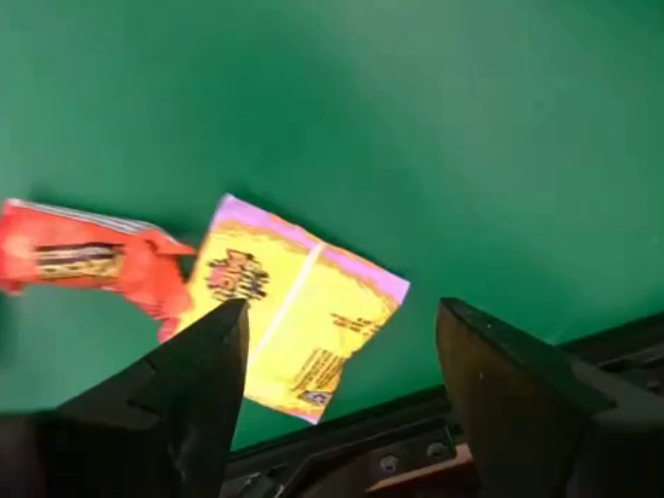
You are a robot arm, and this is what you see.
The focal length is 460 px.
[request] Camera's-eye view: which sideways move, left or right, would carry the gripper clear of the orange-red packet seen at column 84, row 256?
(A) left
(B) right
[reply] B
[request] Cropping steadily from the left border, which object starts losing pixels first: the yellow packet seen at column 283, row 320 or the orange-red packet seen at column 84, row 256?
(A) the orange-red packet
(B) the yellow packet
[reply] A
